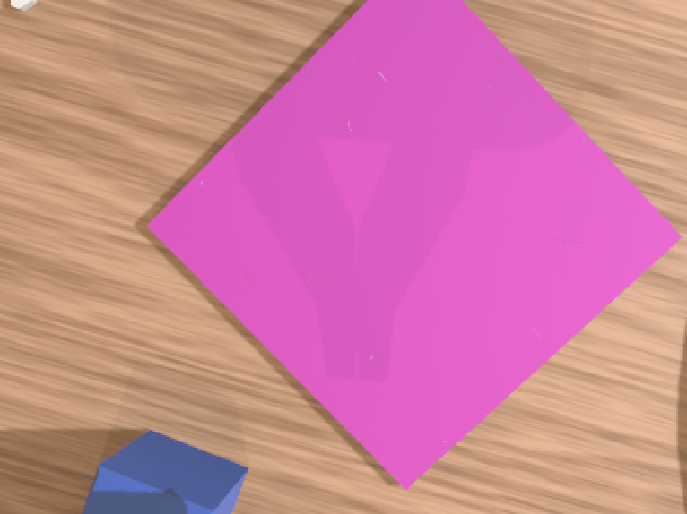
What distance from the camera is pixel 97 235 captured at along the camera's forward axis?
0.215 metres

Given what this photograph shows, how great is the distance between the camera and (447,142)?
19.4cm

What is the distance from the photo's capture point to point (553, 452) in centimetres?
19.8

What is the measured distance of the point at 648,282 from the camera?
19.1 cm

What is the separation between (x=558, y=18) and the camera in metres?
0.192

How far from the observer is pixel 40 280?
0.219 metres

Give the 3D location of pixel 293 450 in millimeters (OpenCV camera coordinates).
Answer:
(-15, 59, 210)

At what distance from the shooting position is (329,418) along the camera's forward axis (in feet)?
0.680

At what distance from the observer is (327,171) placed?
0.656 ft
